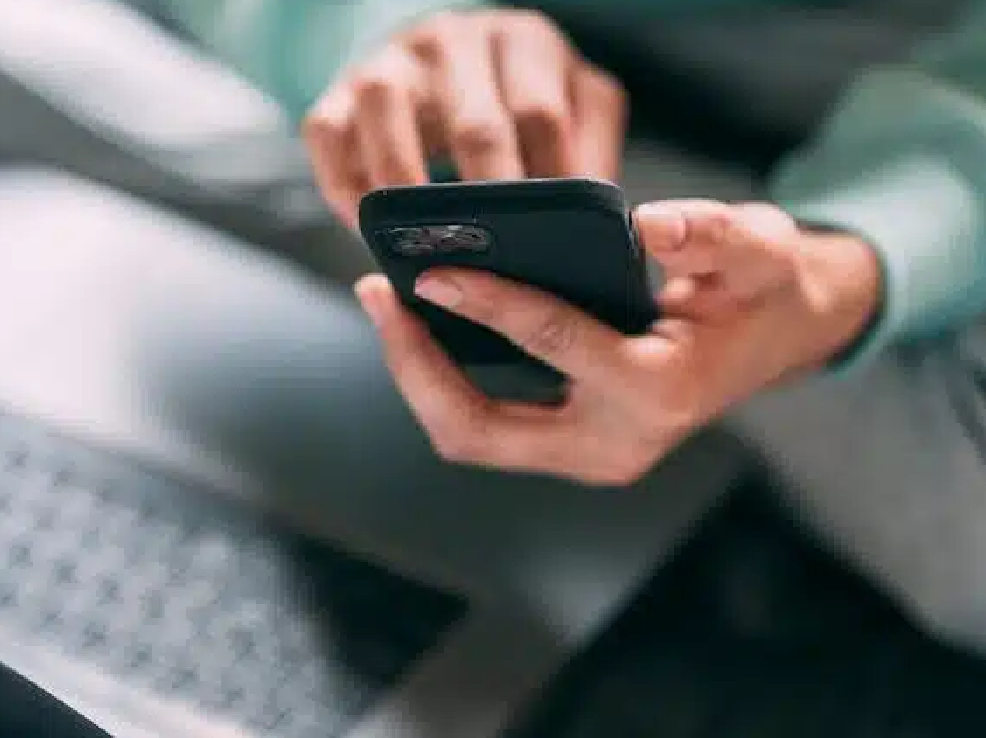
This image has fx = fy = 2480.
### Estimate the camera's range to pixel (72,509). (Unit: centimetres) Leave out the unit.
73.1

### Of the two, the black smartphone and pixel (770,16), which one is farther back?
pixel (770,16)

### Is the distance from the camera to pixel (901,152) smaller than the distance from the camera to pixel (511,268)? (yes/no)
no

